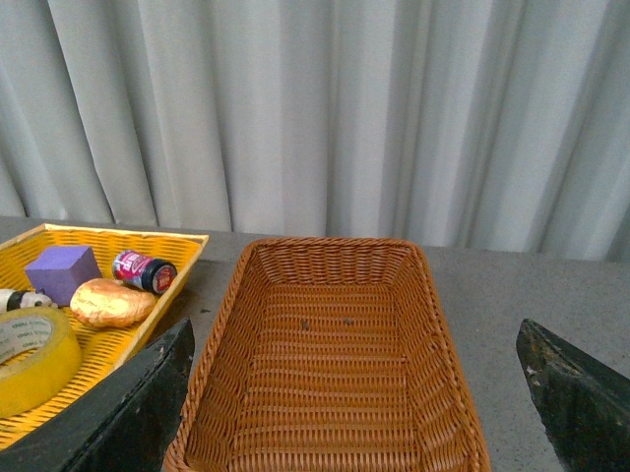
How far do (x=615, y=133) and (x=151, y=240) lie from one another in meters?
0.68

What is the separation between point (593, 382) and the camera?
75 millimetres

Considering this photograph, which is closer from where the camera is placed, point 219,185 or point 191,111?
point 191,111

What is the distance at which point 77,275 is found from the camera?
0.49m

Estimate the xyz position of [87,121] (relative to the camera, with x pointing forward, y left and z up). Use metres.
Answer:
(0.590, 0.347, 0.182)

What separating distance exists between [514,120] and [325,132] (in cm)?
28.0

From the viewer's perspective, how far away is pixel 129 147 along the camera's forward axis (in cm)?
63.1

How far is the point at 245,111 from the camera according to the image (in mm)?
588

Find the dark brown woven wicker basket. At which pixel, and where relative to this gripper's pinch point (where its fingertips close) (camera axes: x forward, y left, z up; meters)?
[325, 384], offset (0.296, -0.002, -0.124)

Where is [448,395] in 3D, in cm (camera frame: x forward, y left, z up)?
(33.9, -11.6, -13.5)

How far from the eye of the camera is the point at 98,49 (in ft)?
1.78

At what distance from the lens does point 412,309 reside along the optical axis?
456 millimetres

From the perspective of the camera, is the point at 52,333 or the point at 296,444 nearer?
the point at 296,444

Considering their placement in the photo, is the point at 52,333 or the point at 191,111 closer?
the point at 52,333

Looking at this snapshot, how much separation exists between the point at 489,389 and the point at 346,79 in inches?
17.49

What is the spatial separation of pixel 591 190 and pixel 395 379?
446mm

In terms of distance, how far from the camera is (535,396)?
9.2 centimetres

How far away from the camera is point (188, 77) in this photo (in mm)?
543
